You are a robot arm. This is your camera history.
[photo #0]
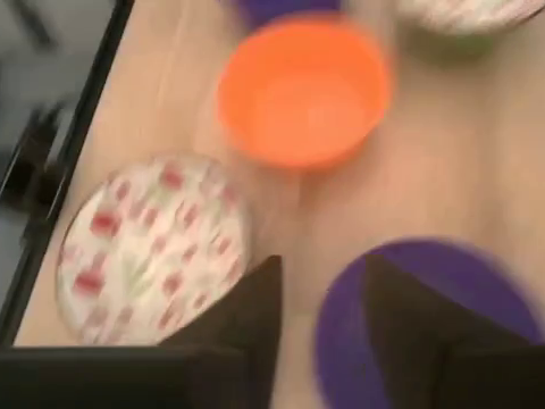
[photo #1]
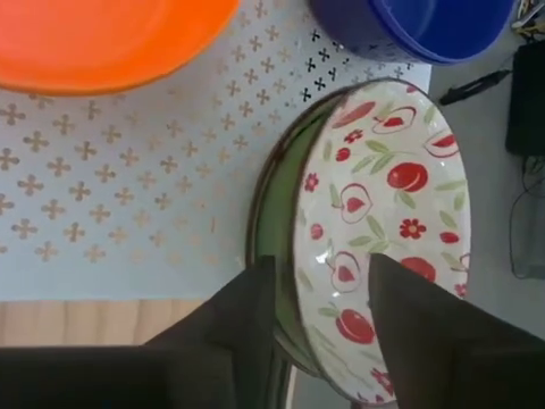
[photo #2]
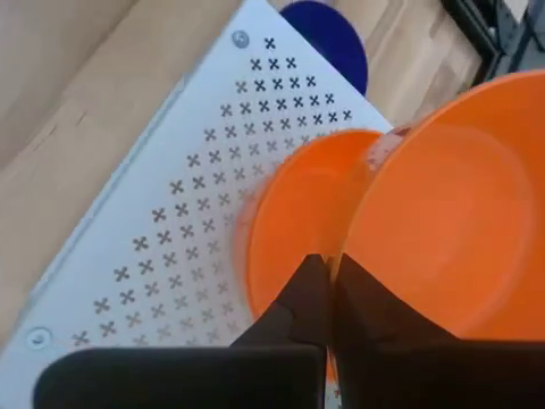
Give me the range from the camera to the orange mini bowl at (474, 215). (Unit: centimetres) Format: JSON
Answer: {"value_cm": 14.8}
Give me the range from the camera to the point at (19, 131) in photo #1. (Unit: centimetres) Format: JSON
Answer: {"value_cm": 13.6}
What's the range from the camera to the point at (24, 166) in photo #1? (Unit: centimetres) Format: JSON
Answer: {"value_cm": 13.8}
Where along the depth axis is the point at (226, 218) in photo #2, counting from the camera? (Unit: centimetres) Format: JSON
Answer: {"value_cm": 19.5}
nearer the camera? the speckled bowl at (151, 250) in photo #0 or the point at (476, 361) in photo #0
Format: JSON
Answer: {"value": "point at (476, 361) in photo #0"}
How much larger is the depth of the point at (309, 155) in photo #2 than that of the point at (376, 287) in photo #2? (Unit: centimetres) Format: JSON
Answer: {"value_cm": 11.7}
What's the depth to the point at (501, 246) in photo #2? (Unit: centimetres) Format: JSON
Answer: {"value_cm": 15.3}
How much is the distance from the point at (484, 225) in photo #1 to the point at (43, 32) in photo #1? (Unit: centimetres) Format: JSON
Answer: {"value_cm": 232.2}
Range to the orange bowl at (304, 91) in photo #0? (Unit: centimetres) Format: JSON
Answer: {"value_cm": 29.4}
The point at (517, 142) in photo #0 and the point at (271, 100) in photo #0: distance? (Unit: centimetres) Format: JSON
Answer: {"value_cm": 18.2}
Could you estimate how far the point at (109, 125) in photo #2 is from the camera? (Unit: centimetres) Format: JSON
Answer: {"value_cm": 31.1}
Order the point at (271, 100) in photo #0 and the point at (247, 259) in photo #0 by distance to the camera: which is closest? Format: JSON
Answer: {"value": "point at (247, 259) in photo #0"}
